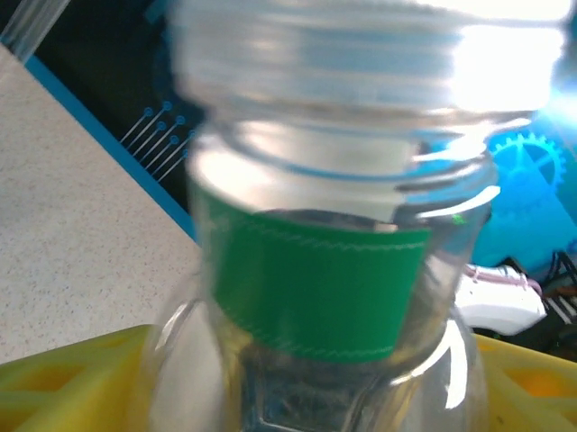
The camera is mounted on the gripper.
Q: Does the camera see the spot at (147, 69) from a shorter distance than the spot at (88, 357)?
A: no
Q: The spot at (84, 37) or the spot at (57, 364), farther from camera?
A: Between the spot at (84, 37) and the spot at (57, 364), the more distant from the lens is the spot at (84, 37).
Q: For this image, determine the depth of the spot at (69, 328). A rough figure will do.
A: The range from the camera to the spot at (69, 328) is 41 centimeters.
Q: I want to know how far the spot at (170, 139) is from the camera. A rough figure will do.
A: The depth at the spot at (170, 139) is 71 centimeters.
